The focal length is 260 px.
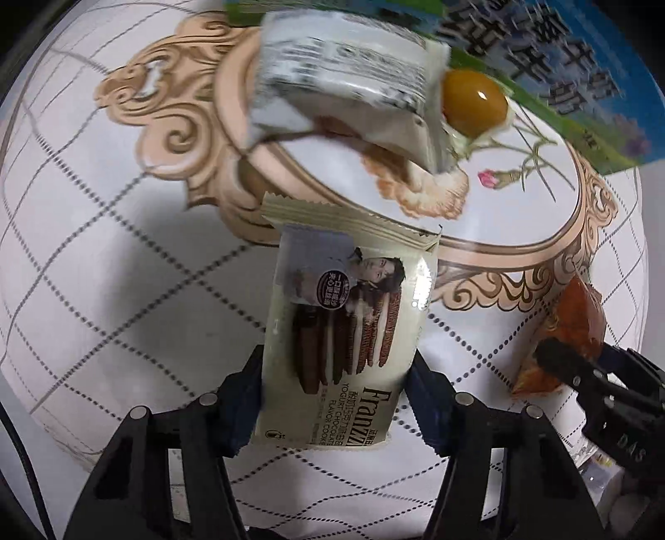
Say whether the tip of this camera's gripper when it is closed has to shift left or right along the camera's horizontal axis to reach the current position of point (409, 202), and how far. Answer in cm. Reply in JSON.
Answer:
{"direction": "right", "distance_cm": 3.2}

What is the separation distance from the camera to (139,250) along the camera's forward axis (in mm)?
87

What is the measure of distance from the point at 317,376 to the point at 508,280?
0.105m

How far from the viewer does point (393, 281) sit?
0.085m

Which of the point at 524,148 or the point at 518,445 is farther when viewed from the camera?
the point at 524,148

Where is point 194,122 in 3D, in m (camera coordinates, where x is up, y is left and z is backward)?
(0.068, 0.059, -0.082)

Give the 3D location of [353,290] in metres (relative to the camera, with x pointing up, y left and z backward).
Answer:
(-0.003, -0.006, -0.082)

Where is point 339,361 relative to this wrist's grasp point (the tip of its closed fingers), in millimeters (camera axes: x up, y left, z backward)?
(6, -2, 43)

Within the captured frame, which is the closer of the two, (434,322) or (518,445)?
(518,445)

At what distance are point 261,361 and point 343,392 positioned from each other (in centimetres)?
3.4

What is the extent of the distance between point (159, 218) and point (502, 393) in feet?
0.653

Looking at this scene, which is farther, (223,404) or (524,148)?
(524,148)

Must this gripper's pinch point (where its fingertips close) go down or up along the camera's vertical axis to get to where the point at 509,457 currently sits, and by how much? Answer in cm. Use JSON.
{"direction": "down", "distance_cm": 2.3}

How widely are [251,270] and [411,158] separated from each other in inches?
3.12

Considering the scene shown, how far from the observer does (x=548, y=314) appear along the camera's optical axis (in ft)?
0.383

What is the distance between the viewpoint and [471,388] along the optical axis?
113mm

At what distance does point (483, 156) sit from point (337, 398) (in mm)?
130

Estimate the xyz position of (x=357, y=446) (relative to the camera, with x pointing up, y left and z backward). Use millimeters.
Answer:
(-73, -10, -95)

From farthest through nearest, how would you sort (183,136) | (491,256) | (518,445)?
1. (491,256)
2. (183,136)
3. (518,445)

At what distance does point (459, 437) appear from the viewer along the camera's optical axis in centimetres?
5.8

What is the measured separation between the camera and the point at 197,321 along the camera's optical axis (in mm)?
98

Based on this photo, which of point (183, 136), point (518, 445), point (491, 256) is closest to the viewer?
point (518, 445)

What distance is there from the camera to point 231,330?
0.331ft

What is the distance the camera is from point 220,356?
0.102 metres

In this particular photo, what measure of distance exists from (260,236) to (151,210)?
2.03 inches

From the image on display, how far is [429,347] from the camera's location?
109 millimetres

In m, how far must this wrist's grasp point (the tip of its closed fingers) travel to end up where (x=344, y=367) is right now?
0.042
